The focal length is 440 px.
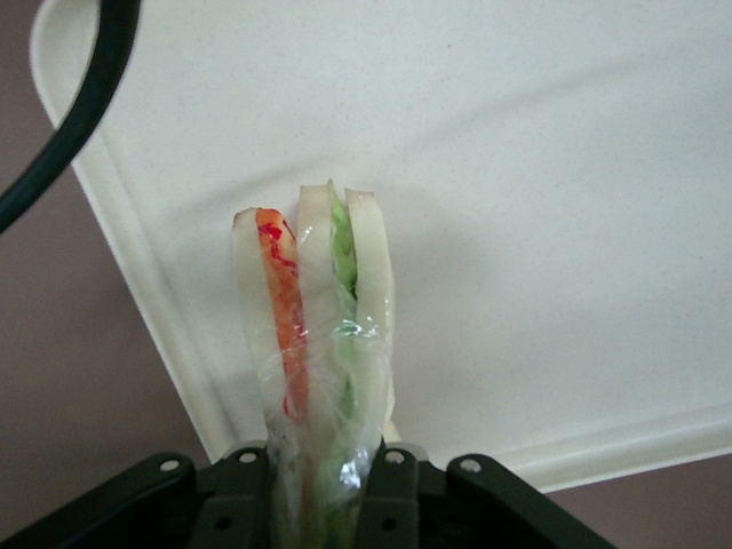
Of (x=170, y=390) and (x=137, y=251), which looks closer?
(x=137, y=251)

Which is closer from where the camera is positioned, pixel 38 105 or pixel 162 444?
pixel 38 105

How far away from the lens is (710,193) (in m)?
0.181

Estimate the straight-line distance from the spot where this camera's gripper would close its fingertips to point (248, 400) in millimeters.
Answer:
70

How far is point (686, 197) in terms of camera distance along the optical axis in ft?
0.596

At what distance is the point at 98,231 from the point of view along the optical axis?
7.76 inches

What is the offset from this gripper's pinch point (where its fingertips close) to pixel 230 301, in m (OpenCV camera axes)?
(-0.051, -0.043, 0.038)

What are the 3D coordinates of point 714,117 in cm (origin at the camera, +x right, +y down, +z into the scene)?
(13.5, -6.4, 17.3)

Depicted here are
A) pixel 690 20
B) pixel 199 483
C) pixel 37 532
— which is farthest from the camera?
pixel 690 20

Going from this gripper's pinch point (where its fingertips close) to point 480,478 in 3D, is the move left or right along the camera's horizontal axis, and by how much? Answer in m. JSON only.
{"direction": "right", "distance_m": 0.037}

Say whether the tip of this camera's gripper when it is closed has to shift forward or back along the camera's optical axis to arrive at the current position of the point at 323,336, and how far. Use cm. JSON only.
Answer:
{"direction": "back", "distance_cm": 3.3}

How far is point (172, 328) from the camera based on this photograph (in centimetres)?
20.4

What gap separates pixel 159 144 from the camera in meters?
0.182

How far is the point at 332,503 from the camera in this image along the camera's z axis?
0.303 feet

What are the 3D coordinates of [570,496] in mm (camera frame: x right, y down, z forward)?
(104, 112, 228)

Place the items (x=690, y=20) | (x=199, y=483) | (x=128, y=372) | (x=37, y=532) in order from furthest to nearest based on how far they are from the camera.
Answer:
(x=128, y=372) > (x=690, y=20) > (x=199, y=483) > (x=37, y=532)

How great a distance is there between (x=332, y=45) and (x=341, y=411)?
13.6 centimetres

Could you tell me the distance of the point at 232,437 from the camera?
220 mm

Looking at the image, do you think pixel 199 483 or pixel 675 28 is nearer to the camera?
pixel 199 483

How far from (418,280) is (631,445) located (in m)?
0.135

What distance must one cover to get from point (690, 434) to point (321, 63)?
0.238 meters

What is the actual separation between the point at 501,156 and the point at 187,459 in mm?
154

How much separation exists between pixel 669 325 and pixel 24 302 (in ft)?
0.978

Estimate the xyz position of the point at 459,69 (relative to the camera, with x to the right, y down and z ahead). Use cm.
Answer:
(3.5, -8.2, 17.1)

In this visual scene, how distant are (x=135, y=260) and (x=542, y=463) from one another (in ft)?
0.707

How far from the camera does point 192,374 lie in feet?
0.691

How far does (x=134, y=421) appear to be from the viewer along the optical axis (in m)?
0.225
